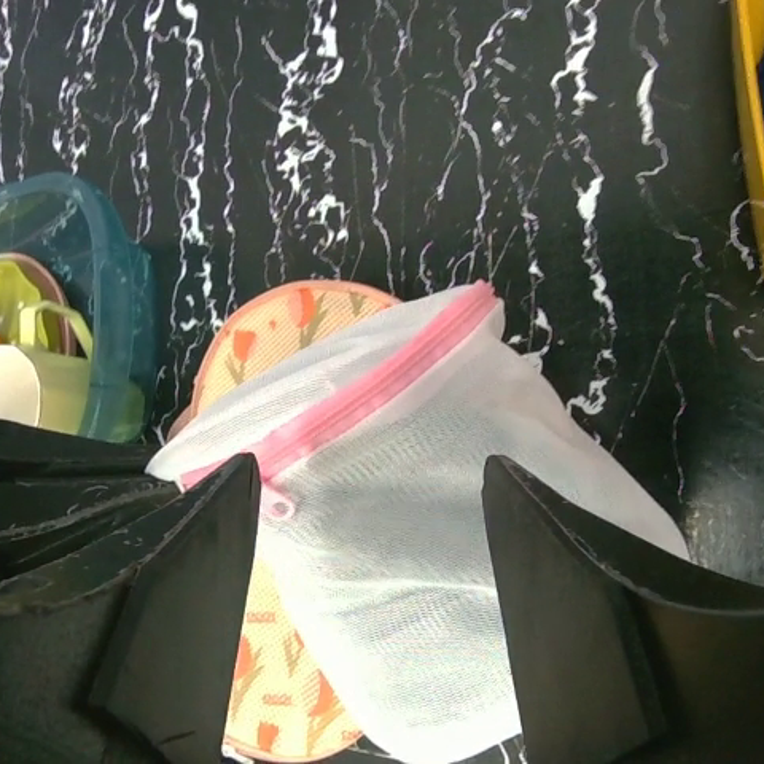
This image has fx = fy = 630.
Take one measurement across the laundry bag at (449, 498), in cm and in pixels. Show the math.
Physical size ≈ 13.2 cm
Opposite edges: (296, 624), (561, 406)
Size in pixels = sqrt((561 - 296)^2 + (624 - 406)^2) = 343 px
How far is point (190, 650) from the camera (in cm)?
9.5
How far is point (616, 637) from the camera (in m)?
0.068
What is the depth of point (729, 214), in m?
0.354
